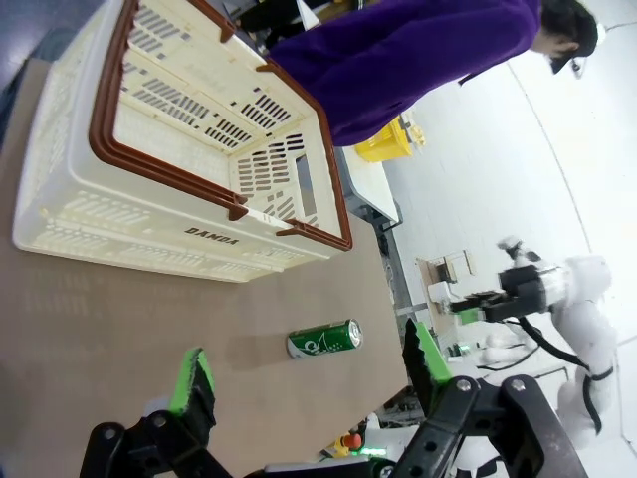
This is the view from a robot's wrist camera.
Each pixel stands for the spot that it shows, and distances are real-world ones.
The distance separating point (442, 334) and point (343, 288) is roughly 1995 millimetres.
Between point (540, 434) and point (444, 316), the lens is nearest to point (540, 434).
The camera is separated from point (442, 334) by 2640 millimetres.
From the look of it, point (358, 167) is 1445 millimetres from the camera.
Between point (261, 126) and point (93, 150), the object deeper in the scene is point (261, 126).
Measured in 3D, the distance from point (358, 167) to point (444, 316) is 1820 millimetres.
The camera sees point (343, 288) at a depth of 945 millimetres.
